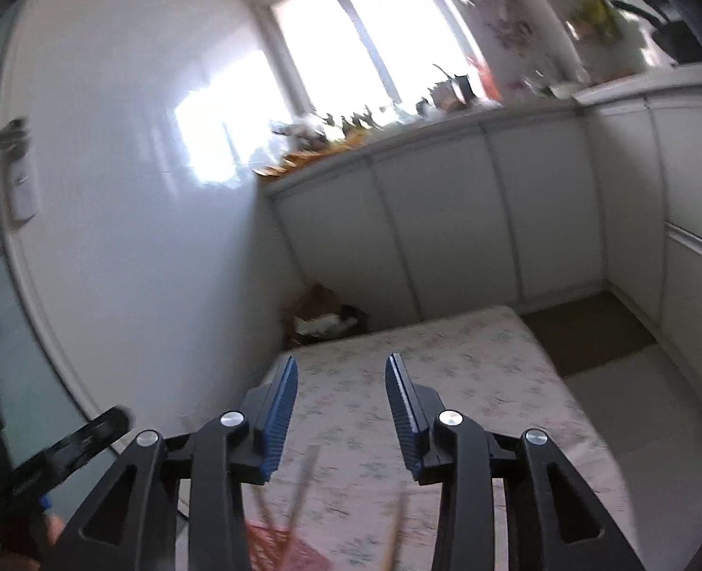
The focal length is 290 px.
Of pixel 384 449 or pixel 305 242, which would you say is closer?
pixel 384 449

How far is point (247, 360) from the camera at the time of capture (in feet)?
2.473

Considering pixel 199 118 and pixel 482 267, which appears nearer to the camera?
pixel 199 118

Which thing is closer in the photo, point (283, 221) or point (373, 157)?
point (373, 157)

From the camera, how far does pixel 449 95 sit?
115.0 centimetres

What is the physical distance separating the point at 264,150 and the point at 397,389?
1208 mm

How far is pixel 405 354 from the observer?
57.4cm

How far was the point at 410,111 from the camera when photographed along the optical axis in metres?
1.328

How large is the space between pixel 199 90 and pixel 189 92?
62mm

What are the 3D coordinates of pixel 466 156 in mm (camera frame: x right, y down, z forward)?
(374, -415, 826)

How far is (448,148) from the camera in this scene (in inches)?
32.65

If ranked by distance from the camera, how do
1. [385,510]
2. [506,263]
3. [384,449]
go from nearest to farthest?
[385,510] < [384,449] < [506,263]

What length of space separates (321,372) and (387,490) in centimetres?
33.8

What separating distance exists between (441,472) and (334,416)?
460 mm

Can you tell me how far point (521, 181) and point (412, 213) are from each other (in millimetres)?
401

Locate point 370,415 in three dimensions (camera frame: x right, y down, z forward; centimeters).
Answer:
(3.4, 21.7, 45.4)

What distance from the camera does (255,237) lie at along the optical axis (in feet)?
3.029

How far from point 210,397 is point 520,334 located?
0.686m

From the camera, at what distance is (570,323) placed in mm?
844

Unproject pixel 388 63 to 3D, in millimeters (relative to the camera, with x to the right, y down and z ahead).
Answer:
(219, -1244, 1281)

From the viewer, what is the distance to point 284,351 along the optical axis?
924mm

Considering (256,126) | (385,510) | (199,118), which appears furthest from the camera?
(256,126)

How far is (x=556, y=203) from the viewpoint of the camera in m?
0.795
